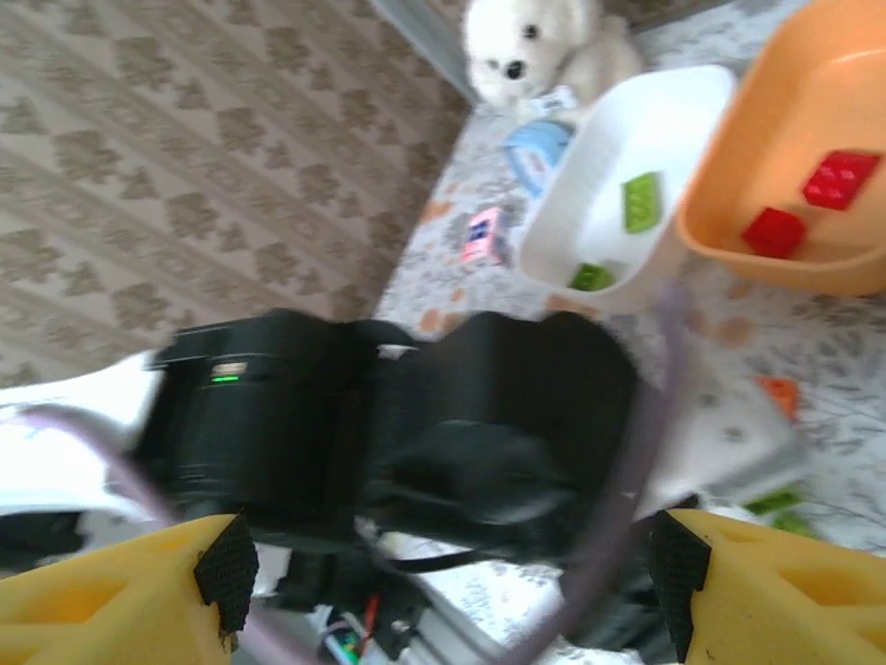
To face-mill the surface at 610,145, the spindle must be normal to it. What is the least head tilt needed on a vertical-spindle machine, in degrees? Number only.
79
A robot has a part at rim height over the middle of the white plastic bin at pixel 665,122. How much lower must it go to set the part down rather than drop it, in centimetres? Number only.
6
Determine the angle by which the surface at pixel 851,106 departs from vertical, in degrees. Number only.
89
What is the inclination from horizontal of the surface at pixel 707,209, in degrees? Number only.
79
